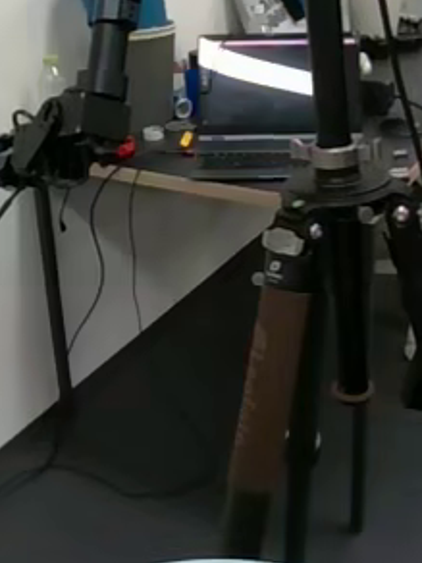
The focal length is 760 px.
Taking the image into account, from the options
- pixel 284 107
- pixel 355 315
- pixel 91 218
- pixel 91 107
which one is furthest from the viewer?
pixel 91 218

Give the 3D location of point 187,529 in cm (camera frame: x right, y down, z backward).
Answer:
(-4.5, 48.8, -160.1)

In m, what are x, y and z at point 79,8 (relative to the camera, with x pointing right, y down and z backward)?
(-0.312, -0.647, -1.736)

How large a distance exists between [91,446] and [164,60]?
35.62 inches

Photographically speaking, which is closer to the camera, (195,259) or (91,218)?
(91,218)

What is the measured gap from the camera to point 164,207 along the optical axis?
85.17 inches

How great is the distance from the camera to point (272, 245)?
0.659m

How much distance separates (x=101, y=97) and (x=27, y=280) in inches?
50.16

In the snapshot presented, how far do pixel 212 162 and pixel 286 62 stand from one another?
0.299 meters

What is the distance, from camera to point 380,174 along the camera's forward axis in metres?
0.680

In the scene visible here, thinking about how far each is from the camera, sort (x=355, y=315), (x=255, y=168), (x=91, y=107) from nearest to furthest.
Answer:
(x=91, y=107) < (x=355, y=315) < (x=255, y=168)

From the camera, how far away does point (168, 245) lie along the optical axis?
87.73 inches

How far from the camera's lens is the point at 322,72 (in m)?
0.629

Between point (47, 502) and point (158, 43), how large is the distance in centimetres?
101.7

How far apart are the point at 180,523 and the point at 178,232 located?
89.8 cm

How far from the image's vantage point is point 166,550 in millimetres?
1555

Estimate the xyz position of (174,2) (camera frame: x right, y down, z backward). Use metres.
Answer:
(-0.104, -0.780, -2.044)

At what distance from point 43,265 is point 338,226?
1.264 m

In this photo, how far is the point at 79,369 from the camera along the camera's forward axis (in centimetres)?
199.0

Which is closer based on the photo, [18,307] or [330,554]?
[330,554]

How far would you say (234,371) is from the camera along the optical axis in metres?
2.065

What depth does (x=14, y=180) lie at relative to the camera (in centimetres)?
66.2

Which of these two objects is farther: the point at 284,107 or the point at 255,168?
the point at 284,107
